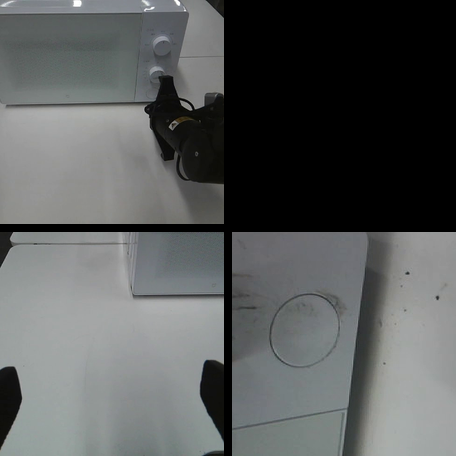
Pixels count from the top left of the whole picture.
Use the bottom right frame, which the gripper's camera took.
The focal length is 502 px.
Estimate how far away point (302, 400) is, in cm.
21.2
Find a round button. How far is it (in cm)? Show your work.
Position in the image: (303, 329)
Edge pixels: (304, 294), (304, 366)
Span in the image = 366 - 294 = 72 px
Actual span ≈ 2.9 cm
Distance = focal length × actual span / span in the image = 502 × 2.9 / 72 = 20.2 cm
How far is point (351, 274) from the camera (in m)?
0.20
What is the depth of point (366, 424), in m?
0.24
